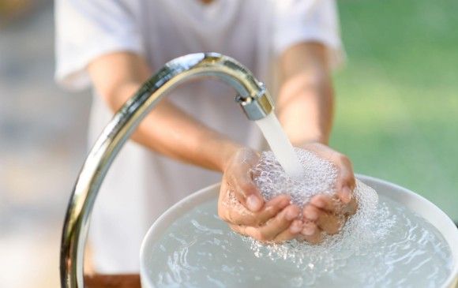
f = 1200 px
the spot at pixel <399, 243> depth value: 1.3 metres.
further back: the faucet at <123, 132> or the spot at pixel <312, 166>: The spot at pixel <312, 166>.
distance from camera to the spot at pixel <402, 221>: 1.3 metres.
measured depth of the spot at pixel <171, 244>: 1.3 metres.
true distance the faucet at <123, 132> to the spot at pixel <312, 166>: 0.3 metres.
